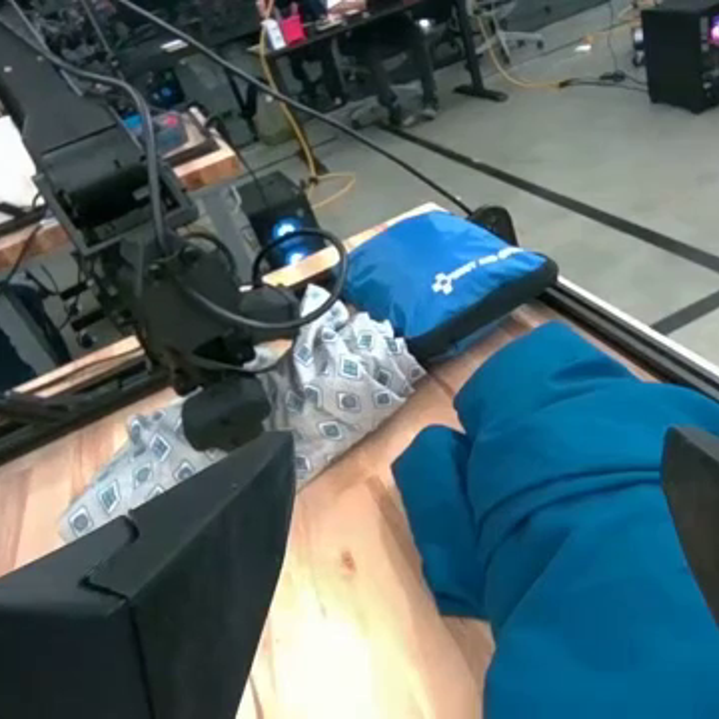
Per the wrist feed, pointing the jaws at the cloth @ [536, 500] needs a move down.
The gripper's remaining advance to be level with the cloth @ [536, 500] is 0.21 m.
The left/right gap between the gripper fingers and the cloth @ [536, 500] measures 0.05 m to the right.
